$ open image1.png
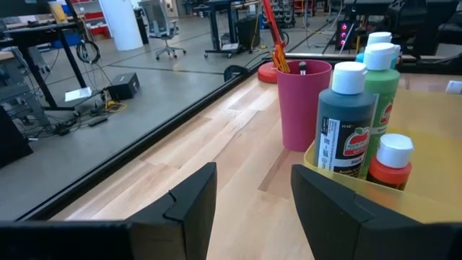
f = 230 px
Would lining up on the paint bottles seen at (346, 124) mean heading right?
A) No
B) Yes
B

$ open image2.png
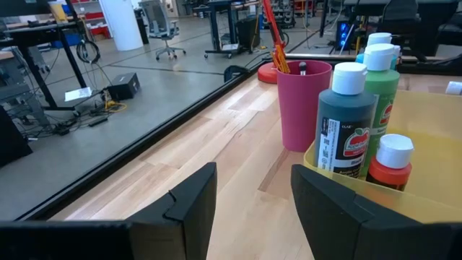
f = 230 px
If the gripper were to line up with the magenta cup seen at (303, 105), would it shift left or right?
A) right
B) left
A

